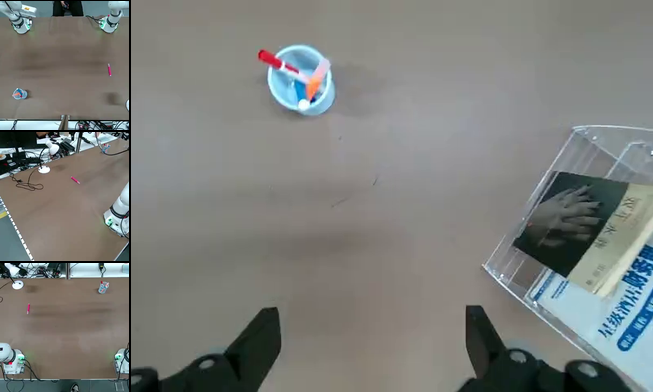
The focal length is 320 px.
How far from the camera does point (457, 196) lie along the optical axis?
589 millimetres

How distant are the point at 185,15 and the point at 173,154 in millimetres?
235

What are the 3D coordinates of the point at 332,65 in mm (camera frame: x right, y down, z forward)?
(-106, -229, 547)

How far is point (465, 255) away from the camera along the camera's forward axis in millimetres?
604

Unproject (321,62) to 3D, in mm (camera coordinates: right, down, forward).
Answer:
(-102, -191, 446)

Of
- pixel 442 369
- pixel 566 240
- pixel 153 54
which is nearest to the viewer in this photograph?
pixel 566 240

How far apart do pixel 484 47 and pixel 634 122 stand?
319 millimetres

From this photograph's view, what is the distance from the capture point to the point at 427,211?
1.932ft

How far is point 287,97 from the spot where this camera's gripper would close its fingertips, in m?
0.416

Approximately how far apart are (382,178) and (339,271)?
7.59 inches

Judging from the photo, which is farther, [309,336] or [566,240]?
[309,336]

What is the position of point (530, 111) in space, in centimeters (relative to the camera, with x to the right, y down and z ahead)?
(25.3, -15.8, 57.7)

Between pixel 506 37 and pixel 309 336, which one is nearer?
pixel 506 37

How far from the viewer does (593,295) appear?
0.444 meters

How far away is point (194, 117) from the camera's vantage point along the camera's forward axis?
54.5 centimetres

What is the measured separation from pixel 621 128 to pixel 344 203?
1.759 ft

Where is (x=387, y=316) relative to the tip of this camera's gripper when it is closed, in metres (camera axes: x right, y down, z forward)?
(-0.002, 0.176, 0.455)

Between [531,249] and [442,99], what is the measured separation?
30.7 cm

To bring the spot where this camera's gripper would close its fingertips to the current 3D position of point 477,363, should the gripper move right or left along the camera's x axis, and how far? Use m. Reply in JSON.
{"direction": "right", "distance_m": 0.040}

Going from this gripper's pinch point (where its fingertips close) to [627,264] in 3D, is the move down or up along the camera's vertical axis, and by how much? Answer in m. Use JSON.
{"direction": "down", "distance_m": 0.031}

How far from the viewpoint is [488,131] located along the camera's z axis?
22.71 inches

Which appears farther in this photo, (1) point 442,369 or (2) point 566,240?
(1) point 442,369

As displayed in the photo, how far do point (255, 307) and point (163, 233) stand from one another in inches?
8.39

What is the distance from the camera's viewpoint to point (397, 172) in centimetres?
57.7

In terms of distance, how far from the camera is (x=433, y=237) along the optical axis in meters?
0.596

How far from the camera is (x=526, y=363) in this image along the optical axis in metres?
0.091

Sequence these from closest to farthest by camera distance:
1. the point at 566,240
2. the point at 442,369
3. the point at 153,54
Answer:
the point at 566,240 < the point at 153,54 < the point at 442,369
